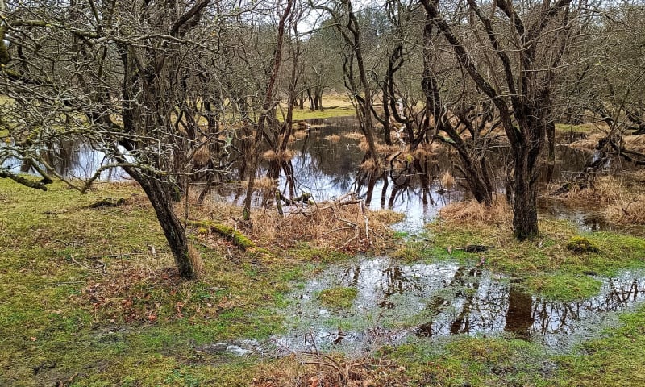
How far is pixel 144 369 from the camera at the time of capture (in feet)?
16.8

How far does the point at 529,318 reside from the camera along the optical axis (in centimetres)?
655

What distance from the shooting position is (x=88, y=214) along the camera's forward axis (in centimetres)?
1017

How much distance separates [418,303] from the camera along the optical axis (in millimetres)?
7145

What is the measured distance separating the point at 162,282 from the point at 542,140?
7.13 metres

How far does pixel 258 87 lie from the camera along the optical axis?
52.6ft

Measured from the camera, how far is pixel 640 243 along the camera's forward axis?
9.29 m

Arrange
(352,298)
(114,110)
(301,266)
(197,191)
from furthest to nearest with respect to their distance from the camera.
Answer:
(197,191)
(301,266)
(352,298)
(114,110)

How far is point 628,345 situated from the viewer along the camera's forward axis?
18.4ft

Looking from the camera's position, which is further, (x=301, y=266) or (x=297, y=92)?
(x=297, y=92)

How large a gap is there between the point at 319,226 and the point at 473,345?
5.45 meters

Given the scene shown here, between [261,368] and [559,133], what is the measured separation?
105ft

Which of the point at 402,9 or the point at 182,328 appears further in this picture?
the point at 402,9

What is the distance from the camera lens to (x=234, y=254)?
29.3ft

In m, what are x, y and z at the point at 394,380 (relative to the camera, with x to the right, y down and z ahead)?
(0.73, 1.89, 4.88)

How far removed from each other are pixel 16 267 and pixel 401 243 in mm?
6911

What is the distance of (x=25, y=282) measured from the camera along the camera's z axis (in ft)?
22.7

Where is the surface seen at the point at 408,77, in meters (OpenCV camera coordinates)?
(4.15, -5.59, 23.30)

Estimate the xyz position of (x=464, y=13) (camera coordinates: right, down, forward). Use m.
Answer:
(2.86, -3.62, 9.70)

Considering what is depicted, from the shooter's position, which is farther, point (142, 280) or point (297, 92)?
point (297, 92)

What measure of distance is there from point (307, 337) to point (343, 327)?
530mm

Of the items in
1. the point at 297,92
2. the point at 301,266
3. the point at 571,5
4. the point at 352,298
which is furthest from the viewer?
the point at 297,92

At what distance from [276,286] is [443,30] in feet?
18.5
